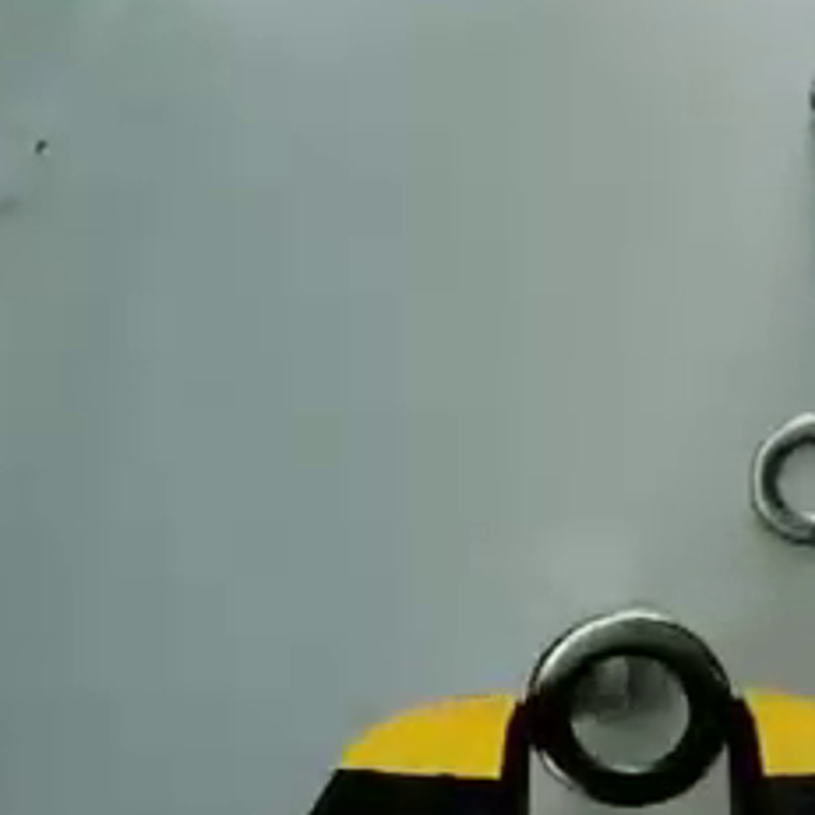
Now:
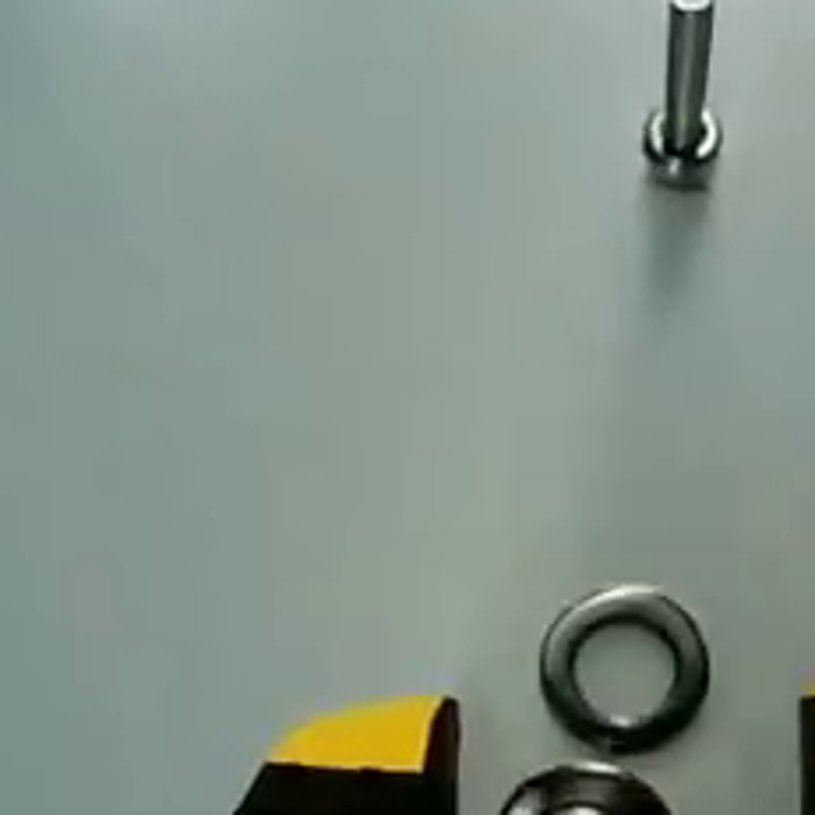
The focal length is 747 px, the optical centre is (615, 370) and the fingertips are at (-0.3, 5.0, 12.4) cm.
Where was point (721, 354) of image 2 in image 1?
out of view
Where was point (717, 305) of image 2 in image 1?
out of view
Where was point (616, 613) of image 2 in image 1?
[809, 436]
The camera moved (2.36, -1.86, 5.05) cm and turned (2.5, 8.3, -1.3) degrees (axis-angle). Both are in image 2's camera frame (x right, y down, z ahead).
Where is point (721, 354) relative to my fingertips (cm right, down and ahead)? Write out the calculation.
In image 1: out of view, so can't triangulate
Depth by eye ≈ 17.4 cm
Right of the camera = (x - centre x) · depth / focal length = (721 - 615) · 17.4 / 747 = 2.5 cm
Down from the camera = (y - centre y) · depth / focal length = (354 - 370) · 17.4 / 747 = -0.4 cm
Offset = (right, down, depth) - fingertips = (2.5, -0.4, 17.4) - (-0.3, 5.0, 12.4) = (2.8, -5.4, 5.0) cm
Is that point where the fingertips would close? no
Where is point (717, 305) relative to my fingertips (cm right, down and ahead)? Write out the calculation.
In image 1: out of view, so can't triangulate
Depth by eye ≈ 17.8 cm
Right of the camera = (x - centre x) · depth / focal length = (717 - 615) · 17.8 / 747 = 2.4 cm
Down from the camera = (y - centre y) · depth / focal length = (305 - 370) · 17.8 / 747 = -1.5 cm
Offset = (right, down, depth) - fingertips = (2.4, -1.5, 17.8) - (-0.3, 5.0, 12.4) = (2.7, -6.5, 5.4) cm
Is that point where the fingertips would close? no
